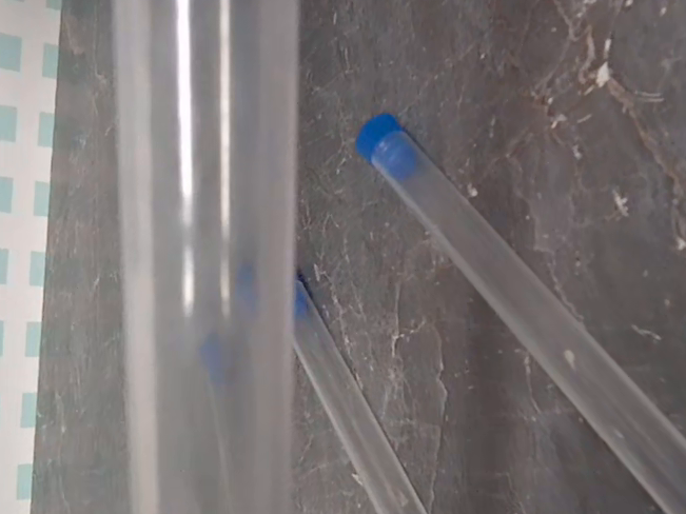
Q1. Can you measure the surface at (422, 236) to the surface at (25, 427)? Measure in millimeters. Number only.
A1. 493

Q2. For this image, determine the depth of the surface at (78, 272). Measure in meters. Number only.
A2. 0.502

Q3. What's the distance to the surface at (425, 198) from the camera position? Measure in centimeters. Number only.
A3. 24.9

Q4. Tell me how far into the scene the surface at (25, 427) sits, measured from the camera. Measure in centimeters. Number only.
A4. 59.8

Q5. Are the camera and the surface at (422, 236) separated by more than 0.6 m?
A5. no

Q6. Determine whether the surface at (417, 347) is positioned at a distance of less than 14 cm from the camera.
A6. no

